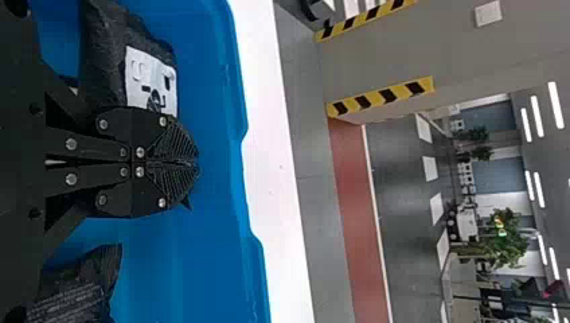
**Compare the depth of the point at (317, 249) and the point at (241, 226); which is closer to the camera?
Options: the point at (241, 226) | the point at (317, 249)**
the point at (241, 226)

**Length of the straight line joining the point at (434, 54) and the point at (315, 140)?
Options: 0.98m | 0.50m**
0.98m

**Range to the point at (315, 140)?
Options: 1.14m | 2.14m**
2.14m

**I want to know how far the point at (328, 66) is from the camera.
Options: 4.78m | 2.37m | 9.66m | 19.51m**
2.37m

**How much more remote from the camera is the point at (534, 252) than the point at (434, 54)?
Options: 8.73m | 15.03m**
8.73m

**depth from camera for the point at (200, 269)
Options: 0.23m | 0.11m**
0.23m

